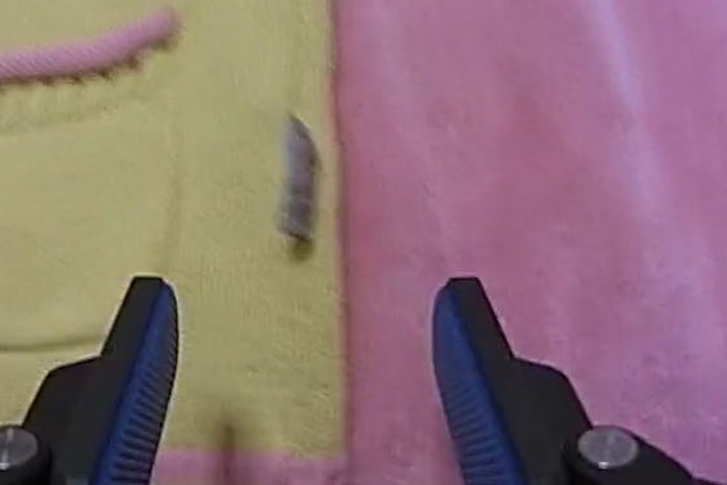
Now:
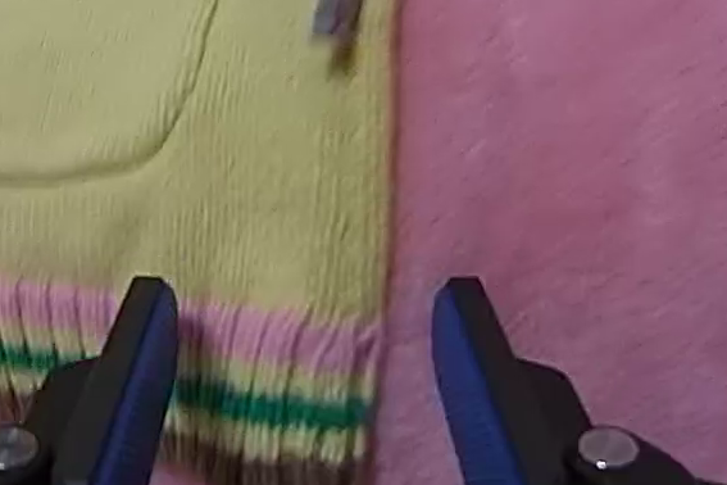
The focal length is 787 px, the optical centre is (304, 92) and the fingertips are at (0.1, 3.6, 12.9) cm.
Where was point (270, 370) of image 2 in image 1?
out of view
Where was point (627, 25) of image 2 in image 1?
[532, 206]
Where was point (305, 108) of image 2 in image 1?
[269, 286]
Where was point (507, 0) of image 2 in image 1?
[433, 188]
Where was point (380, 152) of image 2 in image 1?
[337, 321]
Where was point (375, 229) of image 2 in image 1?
[336, 383]
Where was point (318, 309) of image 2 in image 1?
[294, 449]
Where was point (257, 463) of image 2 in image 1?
out of view
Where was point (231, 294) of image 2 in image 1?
[215, 439]
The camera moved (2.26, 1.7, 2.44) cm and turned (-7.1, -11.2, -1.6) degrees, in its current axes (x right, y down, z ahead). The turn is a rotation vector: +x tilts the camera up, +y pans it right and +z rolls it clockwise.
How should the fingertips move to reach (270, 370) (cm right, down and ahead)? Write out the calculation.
Match in image 1: out of view, so can't triangulate
Estimated depth ≈ 12.4 cm
Right of the camera ≈ -0.6 cm
Down from the camera ≈ 4.6 cm
From the fingertips = (right, down, depth) - fingertips = (-0.6, 4.6, 12.4) - (0.1, 3.6, 12.9) = (-0.7, 1.0, -0.5) cm
Would closing now pinch that exact spot? yes
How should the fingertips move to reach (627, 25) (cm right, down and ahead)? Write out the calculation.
Match in image 1: (532, 206)
Lens distortion: too large to triangulate
Estimated depth ≈ 11.9 cm
Right of the camera ≈ 5.2 cm
Down from the camera ≈ -1.1 cm
From the fingertips = (right, down, depth) - fingertips = (5.2, -1.1, 11.9) - (0.1, 3.6, 12.9) = (5.1, -4.7, -1.0) cm
Would closing now pinch that exact spot? no
